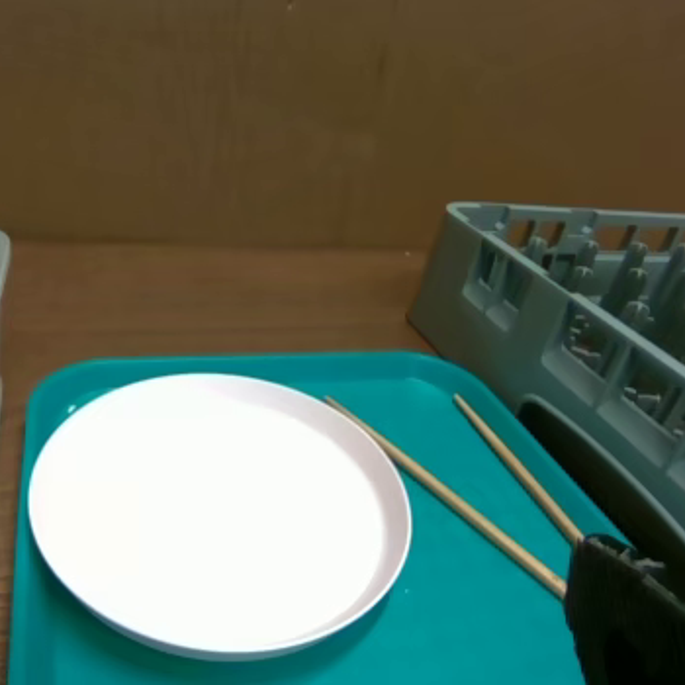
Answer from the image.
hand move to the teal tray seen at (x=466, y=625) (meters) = 0.093 right, 0.175 down and 0.132 forward
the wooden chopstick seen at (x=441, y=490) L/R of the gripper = right
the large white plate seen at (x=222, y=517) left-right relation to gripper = left
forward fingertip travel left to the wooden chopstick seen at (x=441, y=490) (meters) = 0.214
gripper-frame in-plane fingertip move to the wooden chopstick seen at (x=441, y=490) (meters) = 0.100 right and 0.165 down
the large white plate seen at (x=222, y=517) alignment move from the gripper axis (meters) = 0.022 left and 0.151 down
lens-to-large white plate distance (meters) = 0.320
